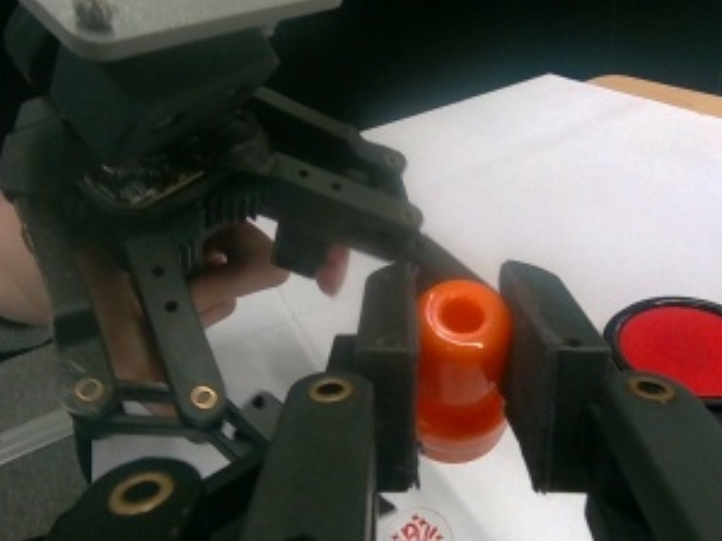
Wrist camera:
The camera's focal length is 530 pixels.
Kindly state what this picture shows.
The picture shows a glossy orange object held between the jaws of a dark gripper over a white surface, with another mechanical gripper to the left.

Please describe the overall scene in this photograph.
A dark gripper holds a glossy orange object with a hollow in its top, above a white surface. To the right lies a round red pad with a black rim, and a small red printed mark is visible near the bottom. On the left, a second dark mechanical gripper appears, with part of a person's hand behind it.

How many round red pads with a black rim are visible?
There is one round red pad with a black rim.

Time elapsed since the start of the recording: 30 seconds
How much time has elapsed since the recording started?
The elapsed time is 30 seconds.

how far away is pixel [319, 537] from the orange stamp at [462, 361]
4.6 cm

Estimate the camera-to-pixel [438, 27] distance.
80.6 cm

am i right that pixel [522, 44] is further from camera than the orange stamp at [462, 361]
yes

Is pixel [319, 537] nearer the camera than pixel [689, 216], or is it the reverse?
pixel [319, 537]

